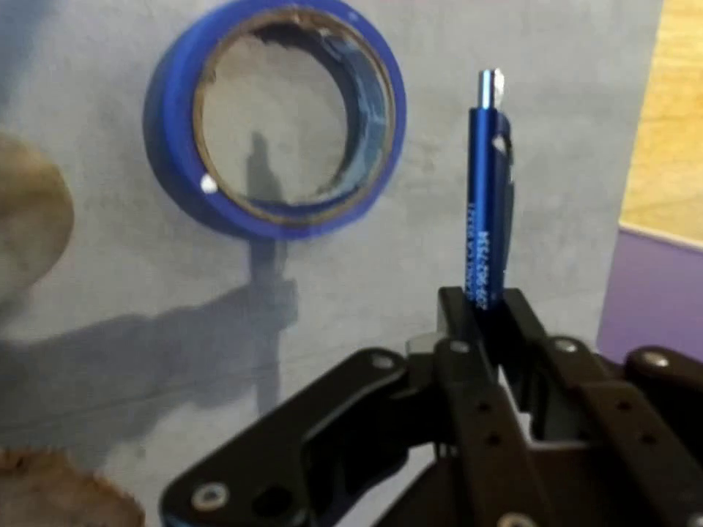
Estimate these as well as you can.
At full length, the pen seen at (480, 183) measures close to sixty-six millimetres.
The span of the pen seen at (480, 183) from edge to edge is thirteen millimetres.
